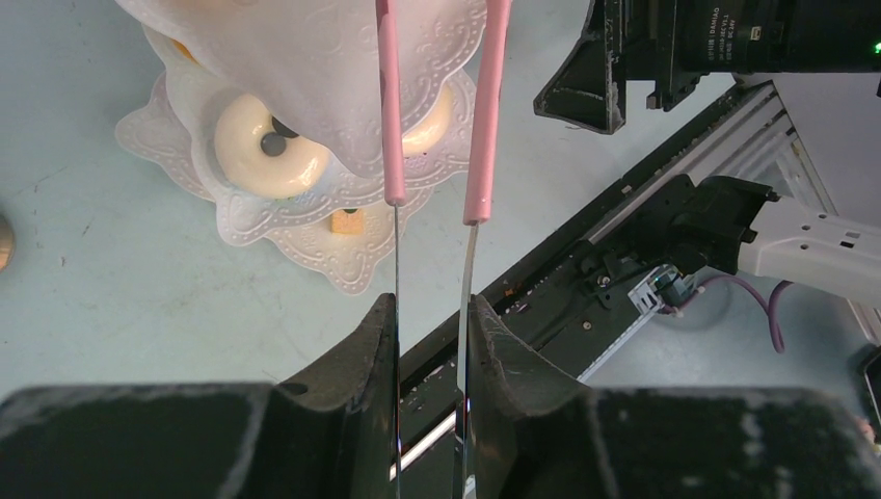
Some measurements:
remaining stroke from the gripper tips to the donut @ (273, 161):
0.14 m.
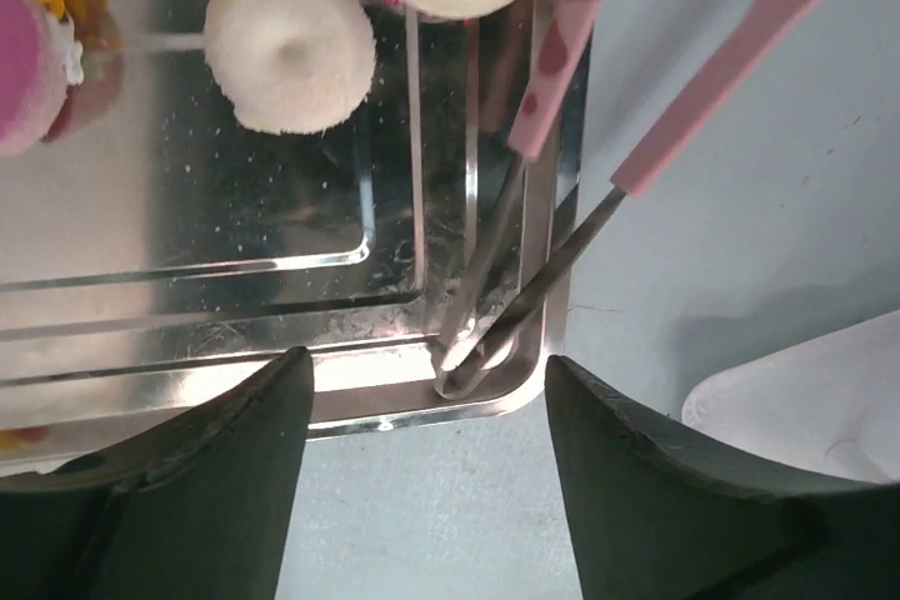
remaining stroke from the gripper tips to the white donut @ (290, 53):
0.09 m.
